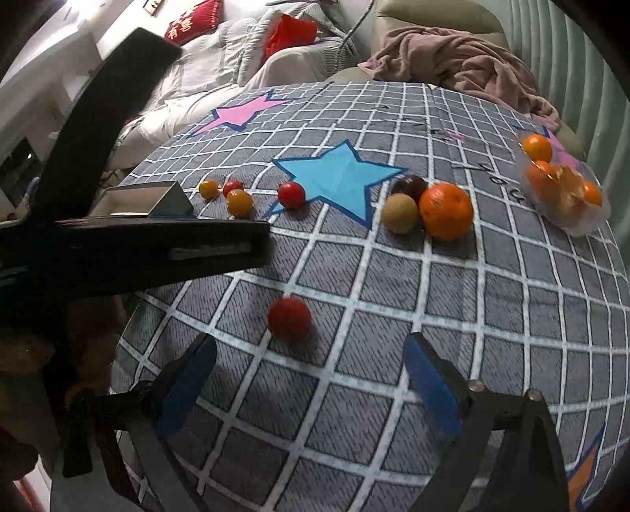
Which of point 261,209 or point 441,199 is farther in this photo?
point 261,209

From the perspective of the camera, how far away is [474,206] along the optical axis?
157 millimetres

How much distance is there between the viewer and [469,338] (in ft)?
0.35

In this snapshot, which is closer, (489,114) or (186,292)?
(186,292)

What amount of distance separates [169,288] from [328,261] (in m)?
0.12

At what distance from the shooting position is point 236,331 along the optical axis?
138mm

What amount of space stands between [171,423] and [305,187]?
191mm

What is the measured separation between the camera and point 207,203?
0.717 ft

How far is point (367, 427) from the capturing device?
9.6 centimetres

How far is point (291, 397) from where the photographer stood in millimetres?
112

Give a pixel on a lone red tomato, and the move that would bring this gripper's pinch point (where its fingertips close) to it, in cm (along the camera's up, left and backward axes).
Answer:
(289, 318), offset (1.3, 1.1, 1.2)

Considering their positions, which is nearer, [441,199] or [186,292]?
[441,199]

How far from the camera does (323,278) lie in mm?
148

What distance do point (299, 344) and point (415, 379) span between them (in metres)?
0.06

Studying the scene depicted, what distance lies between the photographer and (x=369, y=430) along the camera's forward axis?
9.5 centimetres

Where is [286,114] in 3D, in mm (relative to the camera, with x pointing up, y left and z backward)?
(245, 36, -326)

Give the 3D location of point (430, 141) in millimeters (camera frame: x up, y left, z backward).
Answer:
(142, -135, -219)

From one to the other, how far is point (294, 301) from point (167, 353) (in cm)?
9.7
